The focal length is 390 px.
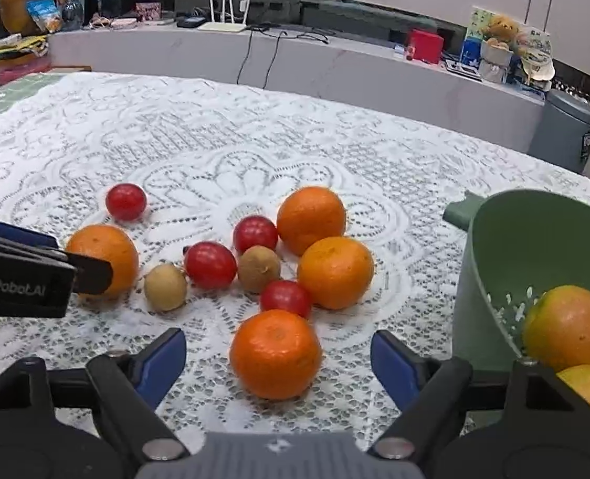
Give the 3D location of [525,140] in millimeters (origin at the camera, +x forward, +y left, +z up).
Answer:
(1389, -952, 408)

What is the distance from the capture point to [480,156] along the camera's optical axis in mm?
463

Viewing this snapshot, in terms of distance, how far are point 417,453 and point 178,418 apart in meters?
0.15

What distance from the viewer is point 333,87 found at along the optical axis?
1.50 meters

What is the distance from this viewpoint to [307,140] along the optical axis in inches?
16.71

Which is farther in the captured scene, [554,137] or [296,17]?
[296,17]

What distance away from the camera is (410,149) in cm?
43.9

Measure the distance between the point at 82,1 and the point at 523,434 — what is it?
2.40m

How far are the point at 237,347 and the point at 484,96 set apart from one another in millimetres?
1538

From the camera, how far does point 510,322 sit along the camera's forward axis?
0.24m

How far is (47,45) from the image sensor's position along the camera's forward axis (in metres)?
1.61

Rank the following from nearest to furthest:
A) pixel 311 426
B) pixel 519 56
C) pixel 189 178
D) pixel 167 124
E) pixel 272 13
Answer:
pixel 311 426, pixel 189 178, pixel 167 124, pixel 519 56, pixel 272 13

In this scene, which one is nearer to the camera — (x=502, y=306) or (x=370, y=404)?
(x=370, y=404)

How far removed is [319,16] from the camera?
1.60m

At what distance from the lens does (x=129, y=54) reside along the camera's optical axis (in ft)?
5.20

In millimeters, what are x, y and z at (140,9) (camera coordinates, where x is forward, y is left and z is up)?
(1672, 787, 1195)

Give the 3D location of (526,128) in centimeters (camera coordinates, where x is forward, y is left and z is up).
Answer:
(136.2, -94.6, 45.3)

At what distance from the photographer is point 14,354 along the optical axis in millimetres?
176

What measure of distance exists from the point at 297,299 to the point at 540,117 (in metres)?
1.50

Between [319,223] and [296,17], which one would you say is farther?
[296,17]

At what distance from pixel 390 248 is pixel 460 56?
1.60 metres

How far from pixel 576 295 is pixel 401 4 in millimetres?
1663

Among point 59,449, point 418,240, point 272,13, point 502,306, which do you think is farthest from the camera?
point 272,13
